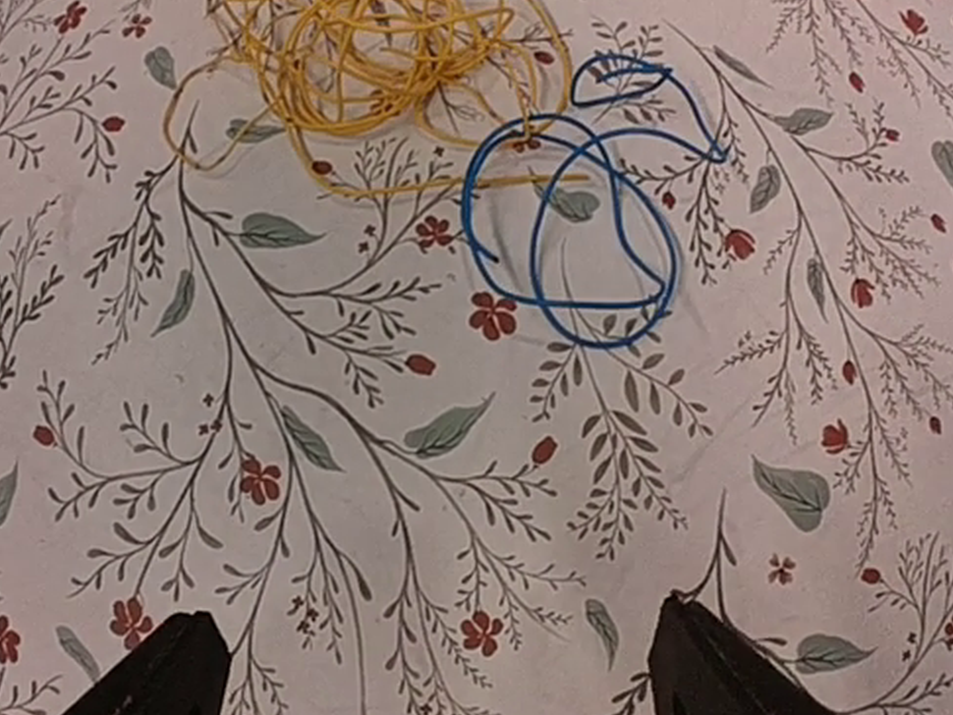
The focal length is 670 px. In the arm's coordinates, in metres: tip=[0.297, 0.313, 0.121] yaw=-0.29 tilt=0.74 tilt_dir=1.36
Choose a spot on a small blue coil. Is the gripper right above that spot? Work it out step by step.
Small blue coil: at (590, 150)
Where the gripper would land: (459, 571)
Gap right in the image ≈ 0.053 m
Gap up in the image ≈ 0.145 m
Image right, in the arm's axes = (cos(yaw), sin(yaw)) = (cos(-0.29), sin(-0.29)) = (0.958, -0.286)
Image up, in the arm's axes = (-sin(yaw), cos(yaw)) = (0.286, 0.958)
Move = gap right * image right + gap up * image up = 0.053 * (0.958, -0.286) + 0.145 * (0.286, 0.958) = (0.092, 0.124) m
Target = tip + move = (0.297, 0.313) + (0.092, 0.124) = (0.389, 0.437) m
Length of the move = sqrt(0.092^2 + 0.124^2) = 0.154 m
Lined up (within 0.02 m)? 0.154 >= 0.02, so no
